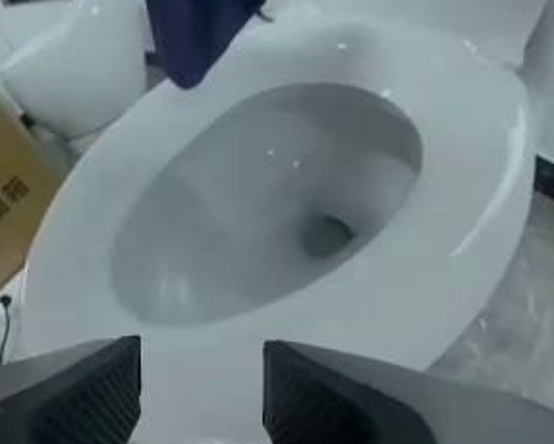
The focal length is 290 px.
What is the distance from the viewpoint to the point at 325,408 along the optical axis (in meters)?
0.083

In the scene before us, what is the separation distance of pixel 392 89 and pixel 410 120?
44 mm

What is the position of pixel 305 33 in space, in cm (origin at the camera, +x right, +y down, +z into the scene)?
(4.6, -23.4, 33.2)

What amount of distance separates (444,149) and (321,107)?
170mm

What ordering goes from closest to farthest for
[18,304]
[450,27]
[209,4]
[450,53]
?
1. [209,4]
2. [450,53]
3. [450,27]
4. [18,304]

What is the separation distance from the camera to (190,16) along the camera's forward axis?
179 mm

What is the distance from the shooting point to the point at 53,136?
108.8cm

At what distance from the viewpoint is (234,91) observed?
0.318m

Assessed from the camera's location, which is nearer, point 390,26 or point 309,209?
point 390,26

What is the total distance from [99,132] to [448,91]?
4.102 feet

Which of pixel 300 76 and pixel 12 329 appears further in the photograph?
pixel 12 329

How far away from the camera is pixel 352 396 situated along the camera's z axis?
0.250 ft

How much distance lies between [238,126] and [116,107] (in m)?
1.024

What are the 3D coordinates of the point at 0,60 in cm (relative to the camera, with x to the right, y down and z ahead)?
(-139.8, -85.2, 94.5)

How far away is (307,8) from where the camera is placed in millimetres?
367

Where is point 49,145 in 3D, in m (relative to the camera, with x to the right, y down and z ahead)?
(-1.038, -0.350, 1.048)

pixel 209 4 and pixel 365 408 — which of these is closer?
pixel 365 408

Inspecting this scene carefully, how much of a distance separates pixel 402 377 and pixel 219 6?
0.804 feet

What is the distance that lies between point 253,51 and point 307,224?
274 millimetres

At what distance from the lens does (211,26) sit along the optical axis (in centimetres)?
19.2

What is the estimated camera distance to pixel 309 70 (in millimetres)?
319

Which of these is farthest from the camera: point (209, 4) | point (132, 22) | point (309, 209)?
point (132, 22)

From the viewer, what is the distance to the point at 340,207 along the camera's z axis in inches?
18.60
